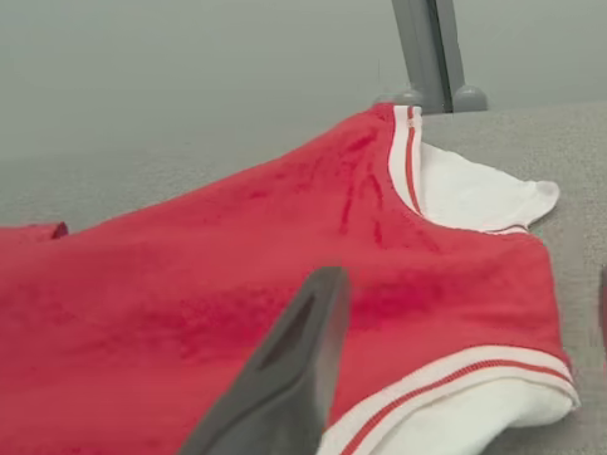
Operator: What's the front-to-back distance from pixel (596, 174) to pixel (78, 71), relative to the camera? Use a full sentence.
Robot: The difference in camera distance, pixel (78, 71) minus pixel (596, 174), is 0.577 m.
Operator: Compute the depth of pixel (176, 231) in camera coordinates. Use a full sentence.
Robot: Measured from the camera, pixel (176, 231) is 0.285 m away.
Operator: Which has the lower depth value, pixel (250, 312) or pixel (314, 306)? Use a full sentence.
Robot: Looking at pixel (250, 312) and pixel (314, 306), what sits nearer the lens is pixel (314, 306).
